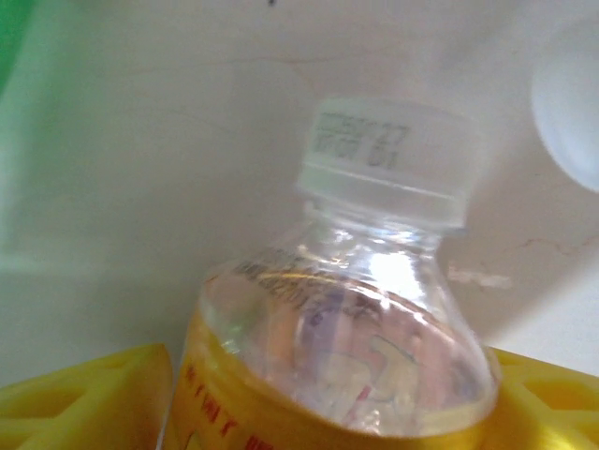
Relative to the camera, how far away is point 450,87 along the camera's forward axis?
0.09 metres

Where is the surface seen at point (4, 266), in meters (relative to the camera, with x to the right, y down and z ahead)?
(-0.080, 0.011, 0.099)

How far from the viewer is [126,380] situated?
0.238 feet

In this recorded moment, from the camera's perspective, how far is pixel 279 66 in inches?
3.28

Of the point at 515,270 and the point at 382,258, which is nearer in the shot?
the point at 382,258

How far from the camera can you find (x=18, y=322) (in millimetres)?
105

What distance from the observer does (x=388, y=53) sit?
0.08 meters

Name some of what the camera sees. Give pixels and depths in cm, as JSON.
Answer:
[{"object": "gold-labelled bottle", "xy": [346, 375], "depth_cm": 6.1}, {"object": "white-capped bottle", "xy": [373, 319], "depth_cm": 6.9}]

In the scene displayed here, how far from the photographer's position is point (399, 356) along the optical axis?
0.215 feet

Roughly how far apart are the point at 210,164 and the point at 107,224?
3.2 cm

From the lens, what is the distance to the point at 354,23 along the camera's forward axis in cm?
8.1

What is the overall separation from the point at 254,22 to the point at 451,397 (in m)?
0.09

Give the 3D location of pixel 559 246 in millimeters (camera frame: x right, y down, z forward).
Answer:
(71, 6, 100)

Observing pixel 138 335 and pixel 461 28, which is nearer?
pixel 461 28

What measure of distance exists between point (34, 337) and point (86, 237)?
0.04 meters

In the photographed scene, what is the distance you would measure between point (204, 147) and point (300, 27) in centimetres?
3.5

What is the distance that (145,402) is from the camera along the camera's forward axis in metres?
0.08
